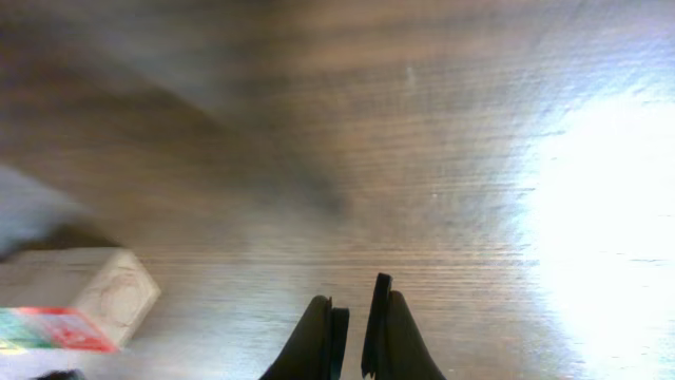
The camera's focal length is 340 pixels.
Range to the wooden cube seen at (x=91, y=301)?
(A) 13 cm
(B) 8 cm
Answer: (A)
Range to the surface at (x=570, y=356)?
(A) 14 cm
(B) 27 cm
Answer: (A)
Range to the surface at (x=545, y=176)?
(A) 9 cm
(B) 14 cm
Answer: (A)
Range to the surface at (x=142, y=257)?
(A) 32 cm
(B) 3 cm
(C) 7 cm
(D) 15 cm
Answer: (D)
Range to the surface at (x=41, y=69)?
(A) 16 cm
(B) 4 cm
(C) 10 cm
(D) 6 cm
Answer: (C)
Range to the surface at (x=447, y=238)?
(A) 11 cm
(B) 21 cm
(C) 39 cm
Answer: (A)
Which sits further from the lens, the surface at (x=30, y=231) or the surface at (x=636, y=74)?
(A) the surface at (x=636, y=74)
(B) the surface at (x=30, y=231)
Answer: (B)
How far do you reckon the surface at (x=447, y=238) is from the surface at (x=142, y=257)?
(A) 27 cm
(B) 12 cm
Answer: (B)
